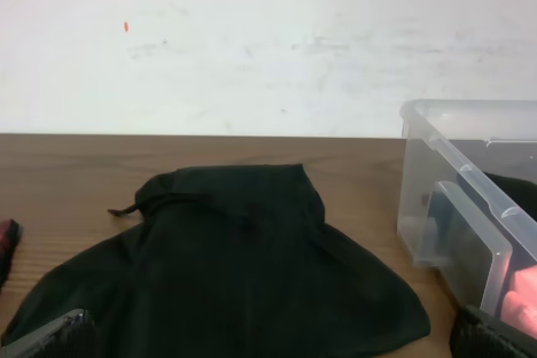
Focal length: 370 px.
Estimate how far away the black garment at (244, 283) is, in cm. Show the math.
Actual size ~ 29.9 cm
Endpoints: (39, 283), (404, 283)
Apparent size = 404 - 39 = 365 px
Distance from the camera = focal length * actual size / apparent size = 370 * 29.9 / 365 = 30.3 cm
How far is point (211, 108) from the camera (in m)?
0.574
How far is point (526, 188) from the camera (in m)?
0.349
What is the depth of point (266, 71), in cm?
54.2
